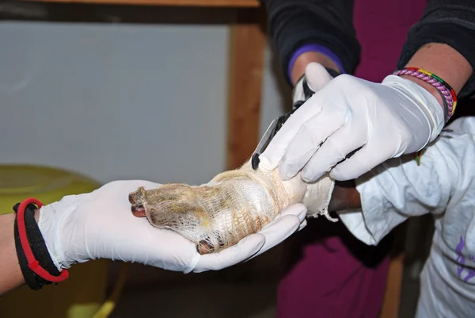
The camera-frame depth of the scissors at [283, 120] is 619 millimetres.
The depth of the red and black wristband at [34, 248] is 559 millimetres.
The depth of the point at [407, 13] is 761 millimetres.
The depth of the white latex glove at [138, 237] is 558 millimetres.
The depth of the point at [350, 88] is 575 millimetres.
